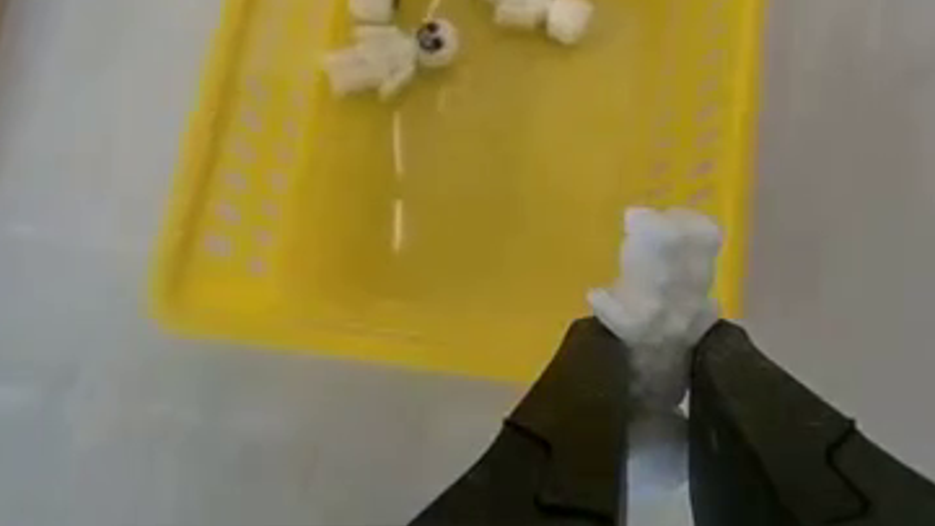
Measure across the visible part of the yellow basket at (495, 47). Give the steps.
Physical span ≈ 11.4 cm
Opposite edges: (222, 27), (758, 79)
Span in the image = √((758 − 222)² + (79 − 27)²) = 539 px
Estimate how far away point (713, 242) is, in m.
0.10
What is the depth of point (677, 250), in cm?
9.9
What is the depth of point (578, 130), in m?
0.23
